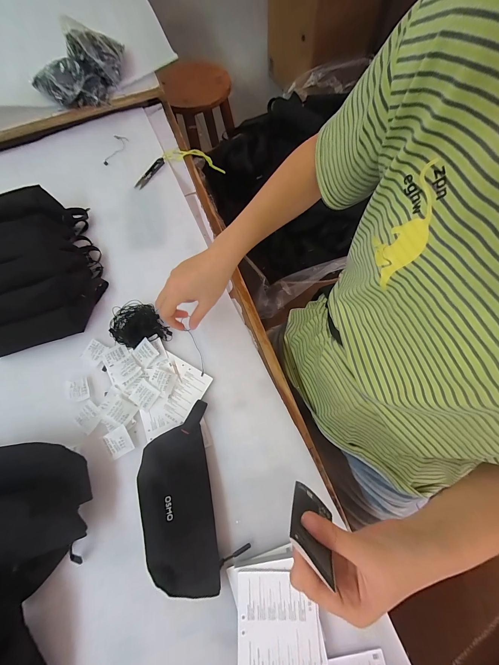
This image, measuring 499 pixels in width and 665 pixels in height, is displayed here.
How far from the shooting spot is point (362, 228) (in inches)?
11.31

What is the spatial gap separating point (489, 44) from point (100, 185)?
644mm

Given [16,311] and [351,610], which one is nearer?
[351,610]

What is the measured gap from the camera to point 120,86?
2.078 feet

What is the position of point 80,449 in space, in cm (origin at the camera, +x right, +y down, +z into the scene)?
(-25.3, 17.4, 39.1)

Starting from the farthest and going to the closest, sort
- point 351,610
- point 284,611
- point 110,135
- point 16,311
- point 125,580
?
point 110,135, point 16,311, point 125,580, point 284,611, point 351,610

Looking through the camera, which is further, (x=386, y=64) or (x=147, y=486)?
(x=147, y=486)

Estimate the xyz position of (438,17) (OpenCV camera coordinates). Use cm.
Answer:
(11.5, -19.3, 16.0)

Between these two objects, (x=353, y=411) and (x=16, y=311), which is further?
(x=16, y=311)

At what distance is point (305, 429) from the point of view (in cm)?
39.3

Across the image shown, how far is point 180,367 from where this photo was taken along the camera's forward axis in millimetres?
427

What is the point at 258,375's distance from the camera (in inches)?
16.36

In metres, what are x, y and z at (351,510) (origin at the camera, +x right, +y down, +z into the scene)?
(0.161, 0.281, 0.414)

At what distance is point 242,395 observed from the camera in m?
0.41

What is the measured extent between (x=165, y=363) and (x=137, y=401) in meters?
0.07

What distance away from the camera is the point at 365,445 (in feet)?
1.23

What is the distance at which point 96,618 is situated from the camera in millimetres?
321

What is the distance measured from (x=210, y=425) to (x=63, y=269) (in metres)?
0.36

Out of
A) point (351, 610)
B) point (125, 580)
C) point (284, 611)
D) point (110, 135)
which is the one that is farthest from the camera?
point (110, 135)

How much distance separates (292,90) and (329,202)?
867 millimetres

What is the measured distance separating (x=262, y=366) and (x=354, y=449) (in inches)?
7.28

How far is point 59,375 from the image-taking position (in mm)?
432

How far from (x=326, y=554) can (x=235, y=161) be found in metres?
0.94
